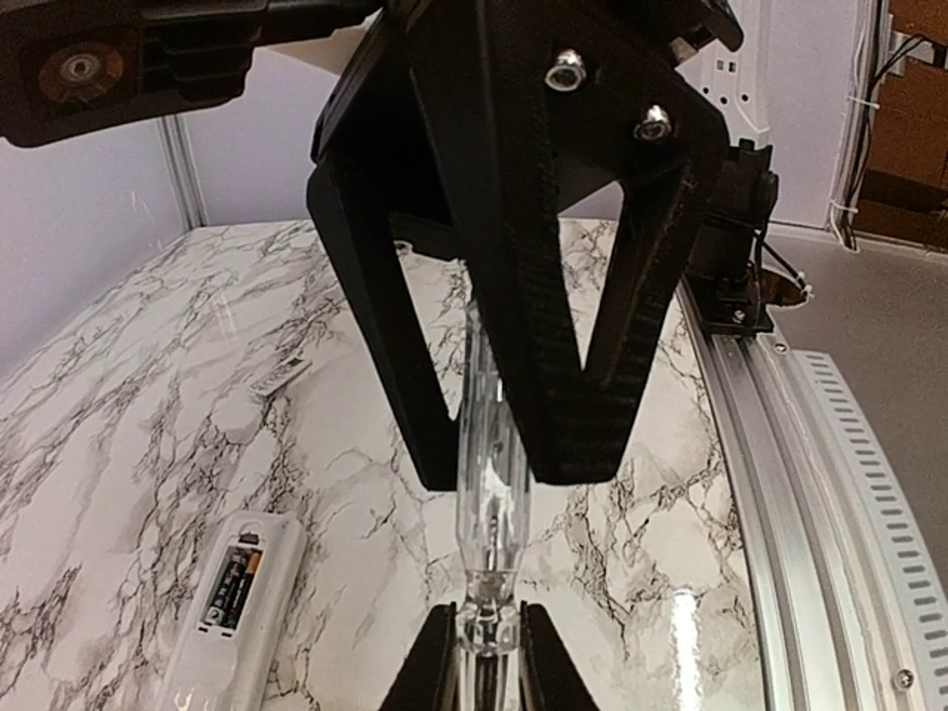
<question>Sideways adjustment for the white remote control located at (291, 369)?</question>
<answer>The TCP must translate sideways to align with the white remote control located at (291, 369), by 0.155 metres left.</answer>
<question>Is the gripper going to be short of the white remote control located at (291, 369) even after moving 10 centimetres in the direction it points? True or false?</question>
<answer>True.</answer>
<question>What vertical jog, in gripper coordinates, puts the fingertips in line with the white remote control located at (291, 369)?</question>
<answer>For the arm to point straight at the white remote control located at (291, 369), its up/down shift in the end effector's frame is 0.070 metres down.</answer>
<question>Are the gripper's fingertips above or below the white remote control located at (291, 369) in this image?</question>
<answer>In the image, the gripper's fingertips are below the white remote control located at (291, 369).</answer>
